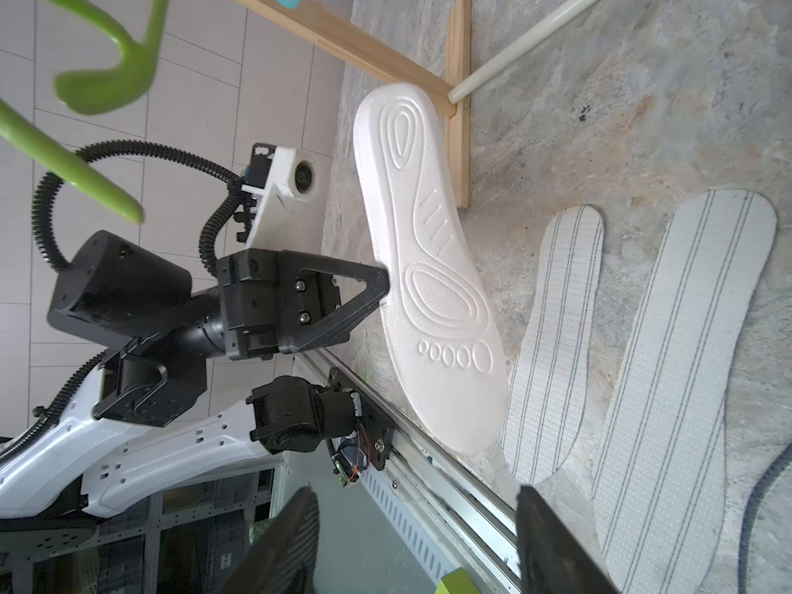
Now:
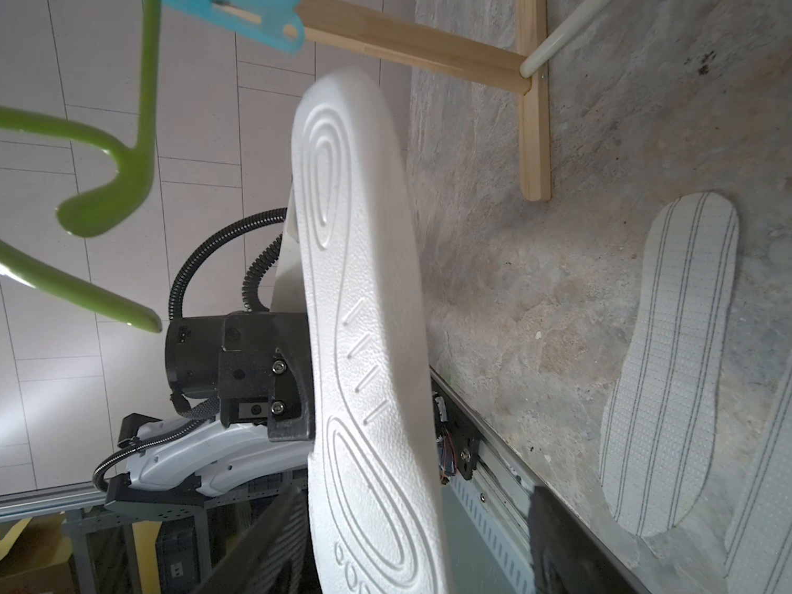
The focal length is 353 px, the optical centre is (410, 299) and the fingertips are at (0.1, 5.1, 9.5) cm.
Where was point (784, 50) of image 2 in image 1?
[631, 111]
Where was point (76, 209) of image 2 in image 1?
[75, 83]
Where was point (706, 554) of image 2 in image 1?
[579, 486]
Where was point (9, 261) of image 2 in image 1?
out of view
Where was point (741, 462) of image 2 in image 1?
[603, 408]
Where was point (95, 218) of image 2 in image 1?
[95, 97]
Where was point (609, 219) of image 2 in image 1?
[514, 225]
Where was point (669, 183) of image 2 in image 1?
[558, 198]
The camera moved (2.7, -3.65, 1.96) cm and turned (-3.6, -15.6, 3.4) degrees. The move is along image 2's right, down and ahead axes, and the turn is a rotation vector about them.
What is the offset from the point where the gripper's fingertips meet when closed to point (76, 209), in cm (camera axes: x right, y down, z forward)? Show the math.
Match in image 1: (75, 83)
Lens distortion: small
Corrected for the turn = (75, 83) rotated by (3.6, 15.6, -3.4) degrees = (205, 111)
Disparity in x = 205 - 76 = 129 px
Pixels from centre = 205 - 410 = -205 px
Depth = (focal length * move right - pixels from centre * move ahead) / disparity = (353 * 2.7 - (-205) * 1.96) / 129 = (953.1 - (-401.8)) / 129 = 1354.9 / 129 = 10.5 cm
Right of the camera = (x - centre x) * depth / focal length = (76 - 410) * 10.5 / 353 = -9.9 cm
Down from the camera = (y - centre y) * depth / focal length = (209 - 299) * 10.5 / 353 = -2.7 cm
Offset = (right, down, depth) - fingertips = (-9.9, -2.7, 10.5) - (0.1, 5.1, 9.5) = (-10.0, -7.8, 1.0) cm
Between the fingers? no
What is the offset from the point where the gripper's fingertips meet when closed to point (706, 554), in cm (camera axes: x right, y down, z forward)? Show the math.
Match in image 1: (579, 486)
Lens distortion: small
Corrected for the turn = (579, 486) rotated by (3.6, 15.6, -3.4) degrees = (723, 477)
Disparity in y = 477 - 554 = -77 px
Pixels from centre = 477 - 299 = 178 px
Depth = (focal length * move down - pixels from centre * move ahead) / disparity = (353 * (-3.65) - 178 * 1.96) / (-77) = (-1288.45 - 348.88) / (-77) = -1637.33 / (-77) = 21.3 cm
Right of the camera ~ 18.0 cm
Down from the camera ~ 14.3 cm
Offset = (right, down, depth) - fingertips = (18.0, 14.3, 21.3) - (0.1, 5.1, 9.5) = (17.9, 9.2, 11.8) cm
Between the fingers? no
